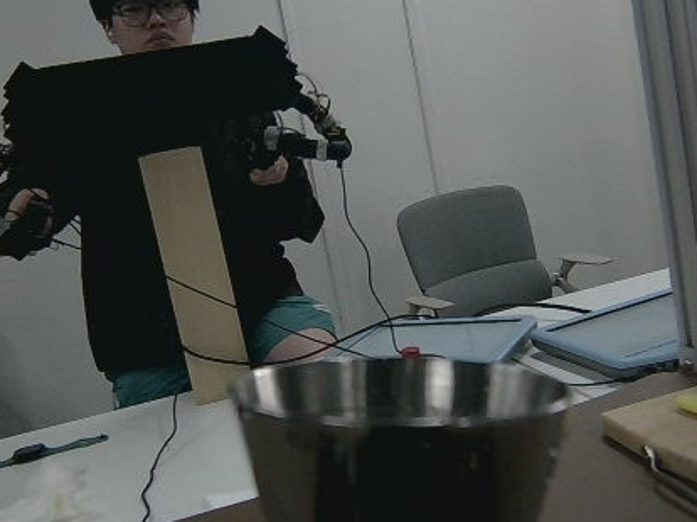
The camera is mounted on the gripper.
Q: The surface at (576, 209) or the surface at (601, 330), which one's closer?
A: surface at (601, 330)
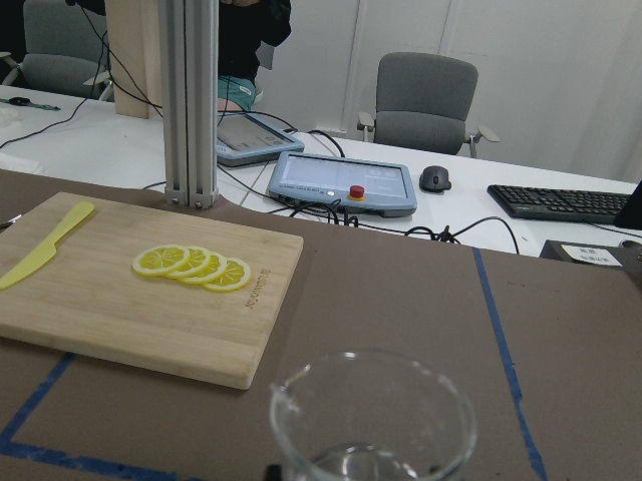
Q: The surface at (372, 225) or the surface at (62, 58), which one's closer?
A: surface at (372, 225)
